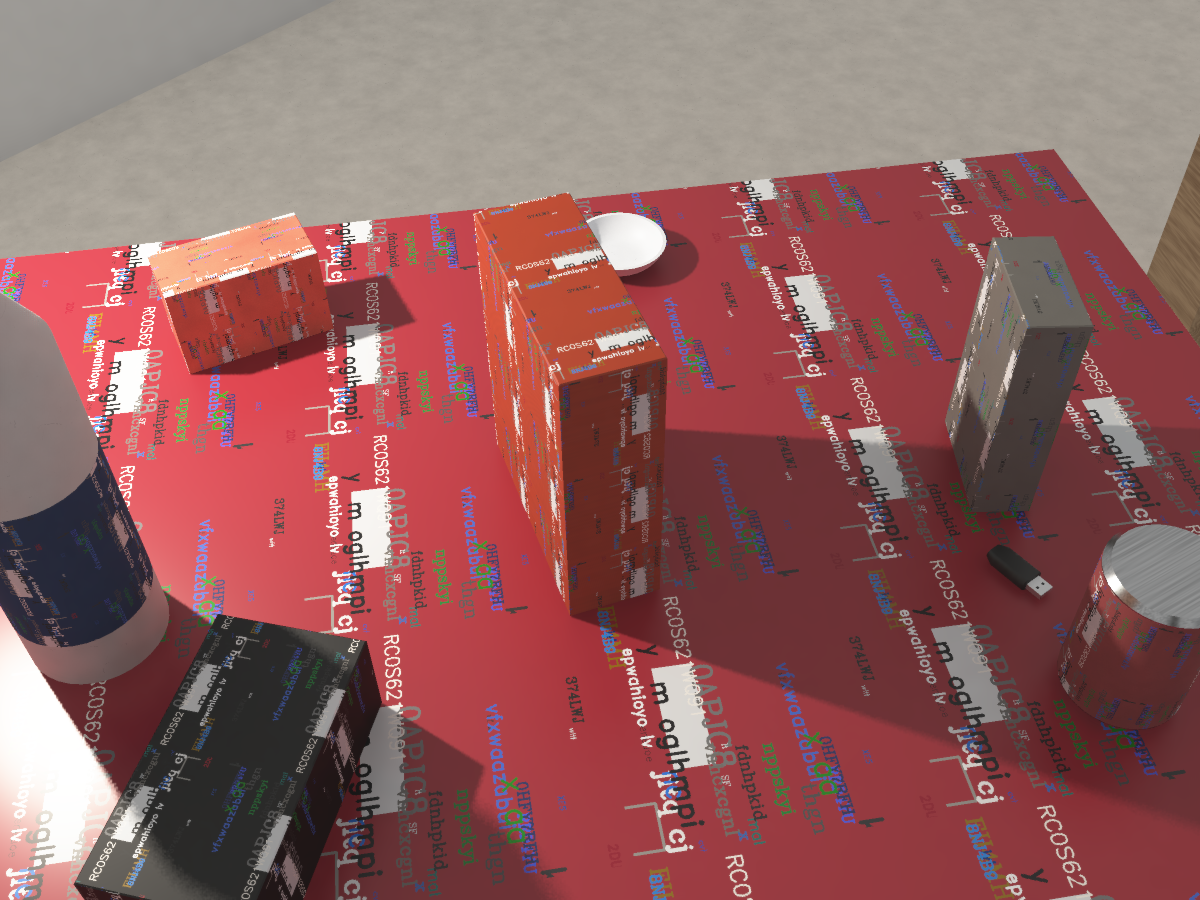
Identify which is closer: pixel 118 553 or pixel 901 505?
pixel 118 553

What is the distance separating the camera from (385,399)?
96.2 centimetres

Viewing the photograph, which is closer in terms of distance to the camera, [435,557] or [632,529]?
[632,529]

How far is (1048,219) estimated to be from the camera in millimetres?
1109

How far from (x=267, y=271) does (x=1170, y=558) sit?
0.651 meters

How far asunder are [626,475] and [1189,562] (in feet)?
1.045

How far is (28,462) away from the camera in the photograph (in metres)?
0.658

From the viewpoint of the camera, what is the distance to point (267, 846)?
641 mm

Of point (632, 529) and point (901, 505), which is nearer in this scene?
point (632, 529)

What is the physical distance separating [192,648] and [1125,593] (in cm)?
56.1

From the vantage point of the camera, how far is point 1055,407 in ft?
2.636

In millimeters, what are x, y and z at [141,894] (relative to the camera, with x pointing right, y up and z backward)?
(-227, -220, -625)

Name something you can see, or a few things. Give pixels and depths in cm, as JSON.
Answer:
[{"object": "box", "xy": [242, 291], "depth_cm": 95.6}]

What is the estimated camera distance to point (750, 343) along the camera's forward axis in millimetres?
1001

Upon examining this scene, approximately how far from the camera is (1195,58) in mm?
3140

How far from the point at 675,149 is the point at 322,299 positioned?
2017 mm

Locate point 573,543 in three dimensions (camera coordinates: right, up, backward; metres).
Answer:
(-0.016, -0.057, -0.768)

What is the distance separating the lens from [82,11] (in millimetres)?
2871
